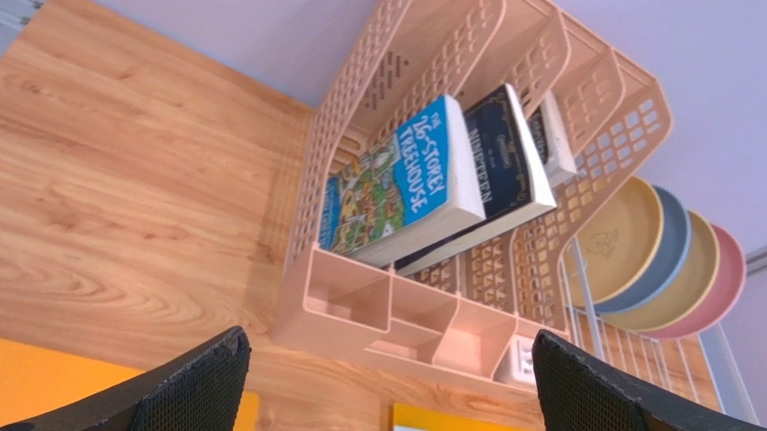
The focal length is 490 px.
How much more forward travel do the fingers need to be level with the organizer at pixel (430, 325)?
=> 8.8 inches
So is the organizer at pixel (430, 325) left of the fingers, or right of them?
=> right
